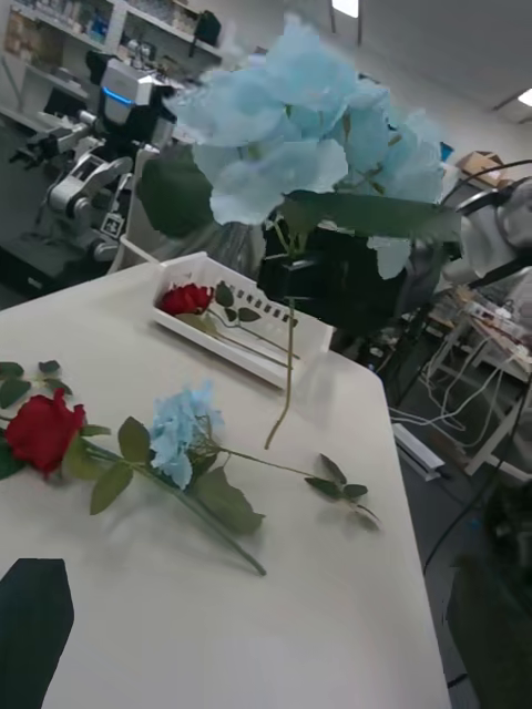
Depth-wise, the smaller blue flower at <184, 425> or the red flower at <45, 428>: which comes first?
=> red flower
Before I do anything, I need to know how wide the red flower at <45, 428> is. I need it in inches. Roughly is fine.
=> 2
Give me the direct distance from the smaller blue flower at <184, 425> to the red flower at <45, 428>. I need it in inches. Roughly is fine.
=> 6
